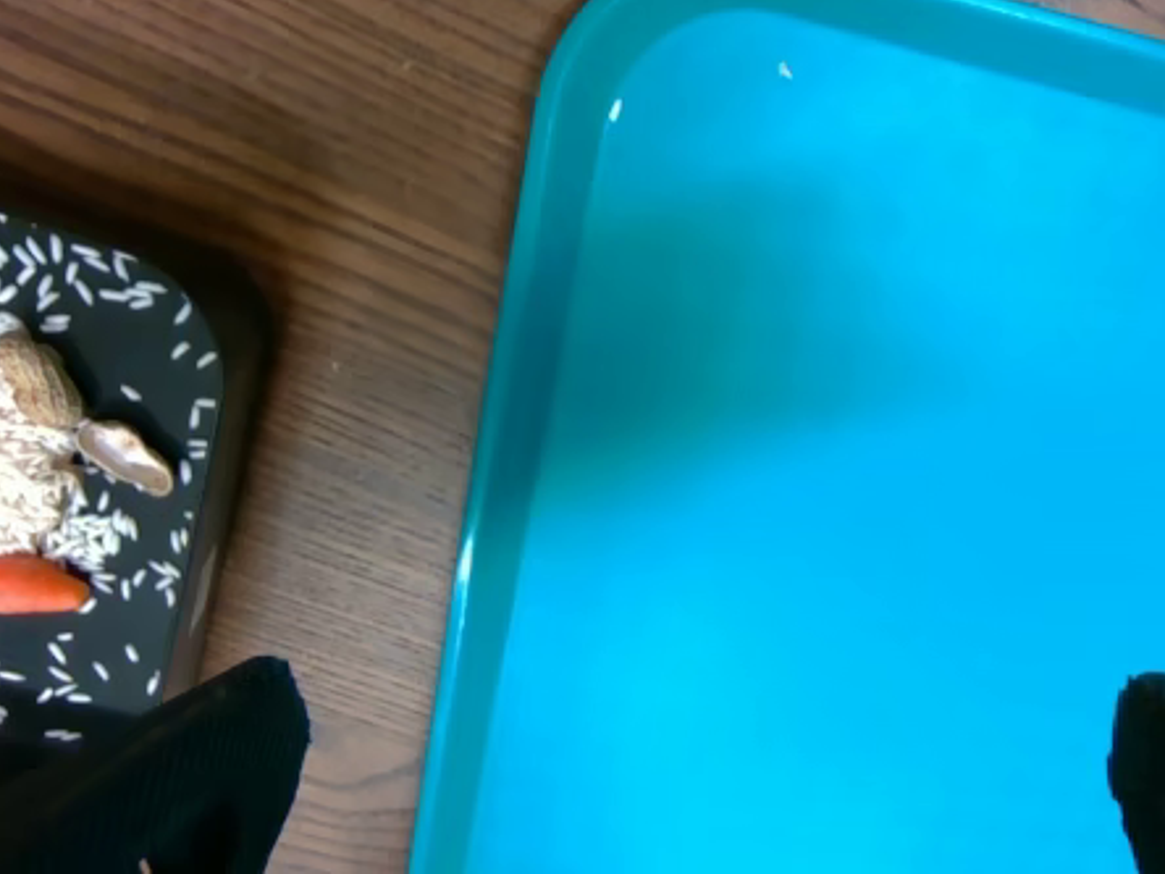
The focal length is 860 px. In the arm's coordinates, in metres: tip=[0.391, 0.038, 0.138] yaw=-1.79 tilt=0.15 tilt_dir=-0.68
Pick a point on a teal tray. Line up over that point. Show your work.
Teal tray: pixel (1019, 384)
Where the gripper would land: (673, 363)
Offset right in the picture ~ 0.097 m
Offset up in the picture ~ -0.007 m
Picture right, in the arm's axes = (cos(yaw), sin(yaw)) = (cos(-1.79), sin(-1.79)) = (-0.217, -0.976)
Picture up, in the arm's axes = (-sin(yaw), cos(yaw)) = (0.976, -0.217)
Move = offset right * picture right + offset up * picture up = 0.097 * (-0.217, -0.976) + (-0.007) * (0.976, -0.217) = (-0.028, -0.093) m
Goal = tip + move = (0.391, 0.038) + (-0.028, -0.093) = (0.363, -0.055) m
Distance to move = sqrt((-0.028)**2 + (-0.093)**2) = 0.097 m
Lined up before moving (within 0.02 m)? 0.097 >= 0.02, so no
